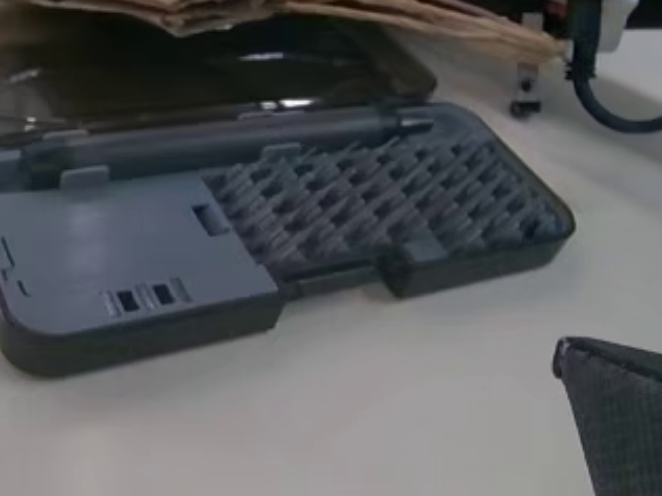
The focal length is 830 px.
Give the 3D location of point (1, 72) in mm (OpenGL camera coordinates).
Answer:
(-117, 63, -285)

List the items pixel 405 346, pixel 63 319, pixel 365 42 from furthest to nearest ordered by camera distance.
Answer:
1. pixel 365 42
2. pixel 405 346
3. pixel 63 319

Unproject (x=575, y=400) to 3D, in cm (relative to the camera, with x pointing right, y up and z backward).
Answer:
(2.9, -1.8, -10.4)

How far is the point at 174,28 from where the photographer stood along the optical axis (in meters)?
0.300

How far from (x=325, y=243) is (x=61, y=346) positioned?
8.9cm

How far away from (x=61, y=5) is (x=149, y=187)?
9.7cm

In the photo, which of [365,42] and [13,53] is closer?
[13,53]

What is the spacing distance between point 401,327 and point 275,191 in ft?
0.191

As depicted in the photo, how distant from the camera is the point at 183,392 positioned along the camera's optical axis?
21.9cm

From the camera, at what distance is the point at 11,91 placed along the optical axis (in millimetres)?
279

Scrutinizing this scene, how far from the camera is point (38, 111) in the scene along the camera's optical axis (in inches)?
10.86

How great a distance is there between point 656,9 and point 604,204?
90 millimetres

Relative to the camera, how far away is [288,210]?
0.861 feet

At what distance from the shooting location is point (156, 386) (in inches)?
8.57

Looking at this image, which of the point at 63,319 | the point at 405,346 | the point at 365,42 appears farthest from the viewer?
the point at 365,42

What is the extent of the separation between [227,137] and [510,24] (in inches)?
5.95

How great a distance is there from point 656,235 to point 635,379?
0.902 feet

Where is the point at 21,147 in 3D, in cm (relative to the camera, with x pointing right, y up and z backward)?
(-9.5, 3.1, -24.7)

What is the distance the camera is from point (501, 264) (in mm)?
292

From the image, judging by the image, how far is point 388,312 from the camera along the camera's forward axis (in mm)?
268

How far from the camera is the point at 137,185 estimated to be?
0.250 meters

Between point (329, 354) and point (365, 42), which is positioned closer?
point (329, 354)

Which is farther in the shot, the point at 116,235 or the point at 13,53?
the point at 13,53
